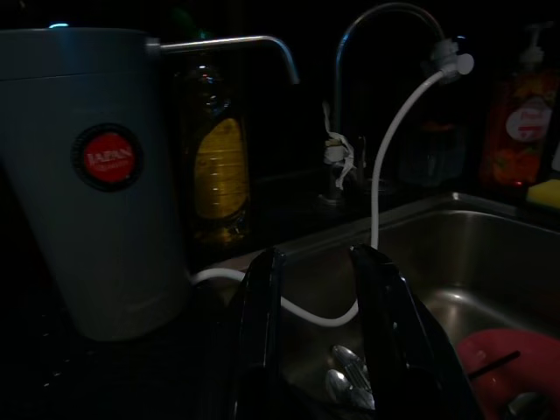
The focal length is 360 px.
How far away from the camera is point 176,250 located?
314 millimetres

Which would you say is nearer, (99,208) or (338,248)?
(99,208)

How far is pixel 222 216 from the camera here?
476 millimetres

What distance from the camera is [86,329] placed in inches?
11.68

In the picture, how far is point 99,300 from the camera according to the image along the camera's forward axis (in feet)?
0.92

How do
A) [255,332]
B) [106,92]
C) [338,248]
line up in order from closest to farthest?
[255,332], [106,92], [338,248]

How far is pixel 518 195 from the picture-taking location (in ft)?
1.96

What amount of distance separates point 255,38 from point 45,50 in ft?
0.45

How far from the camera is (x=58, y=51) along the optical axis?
0.694ft

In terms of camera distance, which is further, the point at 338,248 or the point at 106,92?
the point at 338,248

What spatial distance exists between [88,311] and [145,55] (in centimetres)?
20.4

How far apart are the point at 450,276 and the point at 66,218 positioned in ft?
1.99

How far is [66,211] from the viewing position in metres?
0.24

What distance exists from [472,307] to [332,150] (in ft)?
1.23

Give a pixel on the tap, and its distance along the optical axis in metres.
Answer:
(339,66), 0.498 metres

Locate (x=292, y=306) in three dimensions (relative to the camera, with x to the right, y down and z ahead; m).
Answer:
(0.013, 0.119, 0.427)

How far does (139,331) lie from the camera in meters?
0.30

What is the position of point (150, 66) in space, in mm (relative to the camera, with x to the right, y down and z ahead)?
(-97, -104, 259)
